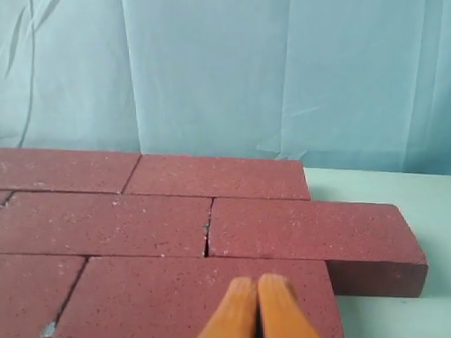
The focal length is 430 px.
end effector to the brick seen at (367, 244) axial: 0.327 meters.
the brick seen at (367, 244) L/R: Right.
